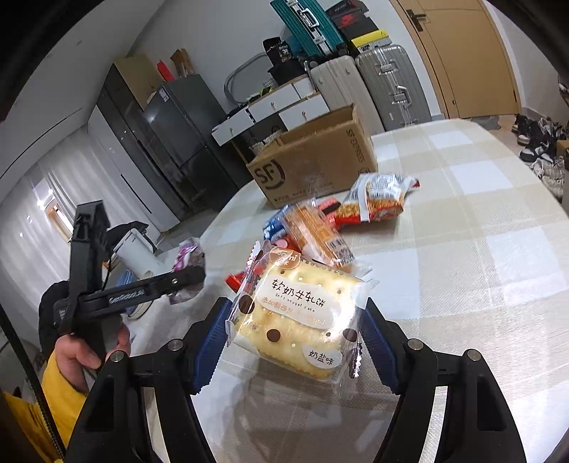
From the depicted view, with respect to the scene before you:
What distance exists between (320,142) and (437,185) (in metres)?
0.185

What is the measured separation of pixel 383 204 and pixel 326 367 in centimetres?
18.4

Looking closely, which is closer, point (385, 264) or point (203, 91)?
point (385, 264)

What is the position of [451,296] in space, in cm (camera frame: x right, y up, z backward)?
(13.6, -4.3, -15.0)

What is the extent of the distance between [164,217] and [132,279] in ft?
9.781

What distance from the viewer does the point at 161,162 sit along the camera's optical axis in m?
2.315

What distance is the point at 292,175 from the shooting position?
36.5 centimetres

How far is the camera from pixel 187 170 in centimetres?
228.2

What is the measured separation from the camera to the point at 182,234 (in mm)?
2838

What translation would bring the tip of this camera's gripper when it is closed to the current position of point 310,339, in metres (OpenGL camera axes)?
(0.007, -0.009, 0.028)

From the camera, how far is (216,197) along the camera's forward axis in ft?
8.131

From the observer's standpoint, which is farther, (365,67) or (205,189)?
(205,189)

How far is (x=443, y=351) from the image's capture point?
124 mm

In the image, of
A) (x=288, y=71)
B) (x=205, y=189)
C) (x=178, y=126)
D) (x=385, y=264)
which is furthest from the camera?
(x=205, y=189)

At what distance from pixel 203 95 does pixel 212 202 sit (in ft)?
4.398

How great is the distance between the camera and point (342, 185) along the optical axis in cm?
35.2

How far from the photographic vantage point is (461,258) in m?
0.167

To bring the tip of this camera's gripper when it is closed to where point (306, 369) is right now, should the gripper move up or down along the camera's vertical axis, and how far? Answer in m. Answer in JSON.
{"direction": "down", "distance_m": 0.023}

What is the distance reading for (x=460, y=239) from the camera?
7.09 inches

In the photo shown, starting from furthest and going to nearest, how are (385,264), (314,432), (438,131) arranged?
(438,131), (385,264), (314,432)

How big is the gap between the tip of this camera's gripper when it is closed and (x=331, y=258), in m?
0.094

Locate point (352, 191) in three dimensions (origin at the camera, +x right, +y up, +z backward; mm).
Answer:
(70, 69, -255)

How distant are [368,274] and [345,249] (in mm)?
36

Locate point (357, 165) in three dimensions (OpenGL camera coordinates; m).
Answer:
(0.098, 0.127, -0.316)

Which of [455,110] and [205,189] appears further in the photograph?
[205,189]

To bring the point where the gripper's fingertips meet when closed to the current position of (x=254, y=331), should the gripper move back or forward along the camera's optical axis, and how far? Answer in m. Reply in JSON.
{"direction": "back", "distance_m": 0.021}

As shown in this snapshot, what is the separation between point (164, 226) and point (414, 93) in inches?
153.29
